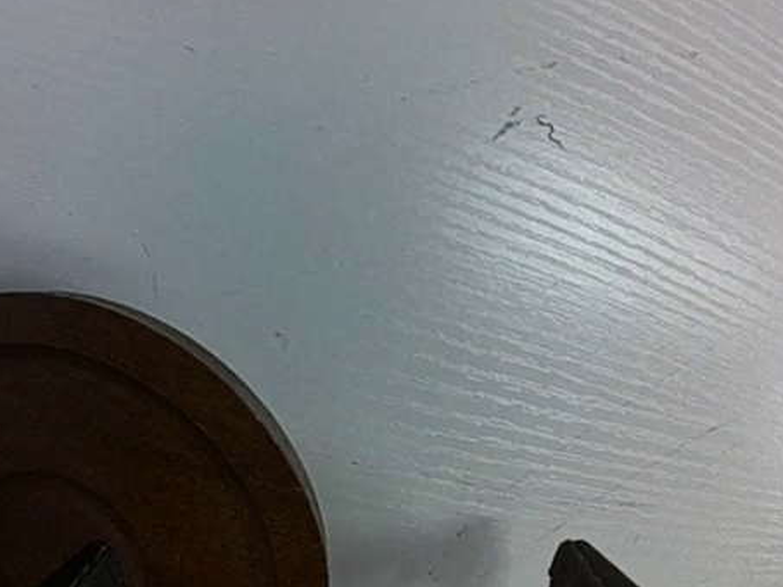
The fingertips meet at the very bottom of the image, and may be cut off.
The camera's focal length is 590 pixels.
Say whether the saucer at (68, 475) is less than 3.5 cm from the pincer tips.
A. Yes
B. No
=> B
